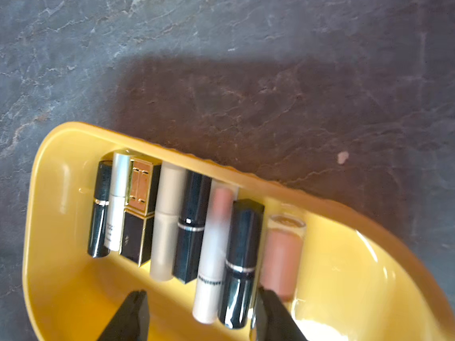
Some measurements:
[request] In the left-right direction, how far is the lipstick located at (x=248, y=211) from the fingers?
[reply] right by 2.9 centimeters
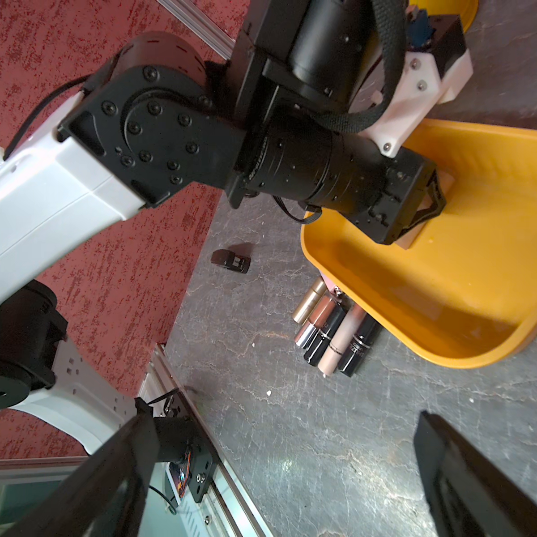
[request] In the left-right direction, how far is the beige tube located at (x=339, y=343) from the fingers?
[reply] right by 6.3 centimeters
